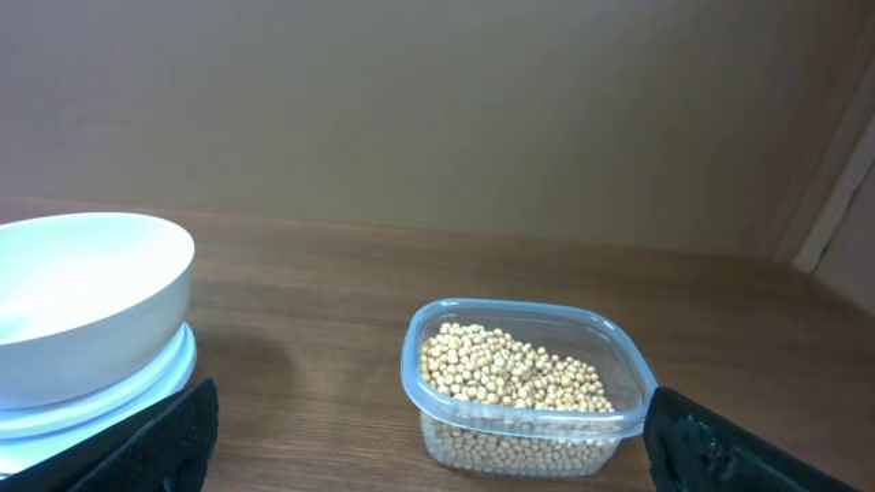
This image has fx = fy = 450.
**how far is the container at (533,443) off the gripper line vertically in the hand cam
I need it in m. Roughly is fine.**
0.14 meters down.

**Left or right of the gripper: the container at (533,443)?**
Right.

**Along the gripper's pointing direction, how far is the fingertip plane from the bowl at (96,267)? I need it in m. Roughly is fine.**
0.24 meters.

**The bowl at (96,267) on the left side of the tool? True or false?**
True.

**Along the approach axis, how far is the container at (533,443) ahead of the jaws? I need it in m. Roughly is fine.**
0.12 meters.

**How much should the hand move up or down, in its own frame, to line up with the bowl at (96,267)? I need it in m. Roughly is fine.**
0.09 meters down.

